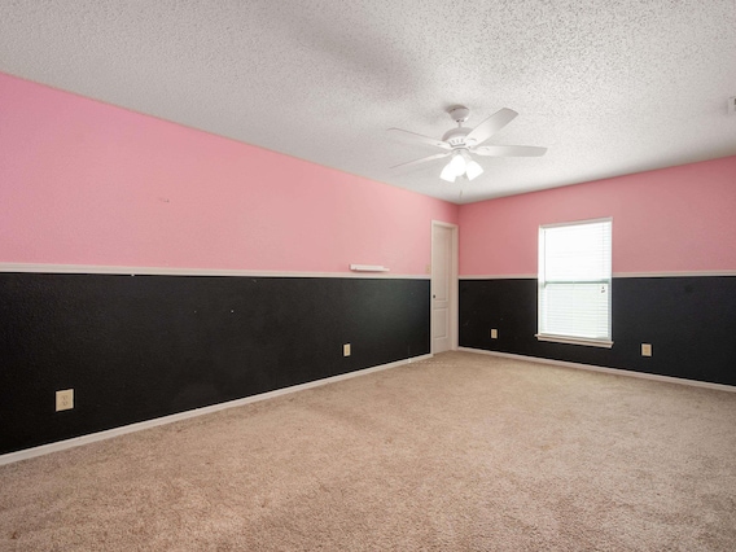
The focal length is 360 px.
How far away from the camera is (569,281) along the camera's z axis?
4616mm

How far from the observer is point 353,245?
431cm

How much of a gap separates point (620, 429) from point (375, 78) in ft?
9.90

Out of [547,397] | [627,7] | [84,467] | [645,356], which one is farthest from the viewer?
[645,356]

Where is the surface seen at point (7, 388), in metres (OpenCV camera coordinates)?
(-2.22, 0.69, 2.35)

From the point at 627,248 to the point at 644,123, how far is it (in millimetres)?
1806

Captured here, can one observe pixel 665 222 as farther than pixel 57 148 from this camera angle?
Yes

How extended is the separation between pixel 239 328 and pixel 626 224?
4.44 meters

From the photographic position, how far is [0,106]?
2.34 meters

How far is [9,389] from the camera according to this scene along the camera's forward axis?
2.36 meters

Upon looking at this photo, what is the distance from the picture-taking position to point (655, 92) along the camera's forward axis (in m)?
2.33

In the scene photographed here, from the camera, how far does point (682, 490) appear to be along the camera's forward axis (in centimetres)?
180

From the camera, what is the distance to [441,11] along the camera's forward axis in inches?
67.1

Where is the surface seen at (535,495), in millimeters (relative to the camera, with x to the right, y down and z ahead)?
(858, 1118, 1796)

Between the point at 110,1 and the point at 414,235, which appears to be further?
the point at 414,235

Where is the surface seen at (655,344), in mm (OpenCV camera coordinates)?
(3234, 765, 3897)

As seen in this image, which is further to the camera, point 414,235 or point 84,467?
point 414,235

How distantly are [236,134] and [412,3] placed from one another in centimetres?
207

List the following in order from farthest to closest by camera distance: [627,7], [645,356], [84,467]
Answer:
1. [645,356]
2. [84,467]
3. [627,7]

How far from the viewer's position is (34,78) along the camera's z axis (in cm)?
240

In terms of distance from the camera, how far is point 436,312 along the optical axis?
5522 millimetres

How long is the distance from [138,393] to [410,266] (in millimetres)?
3330

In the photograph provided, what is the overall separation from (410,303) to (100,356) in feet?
11.1
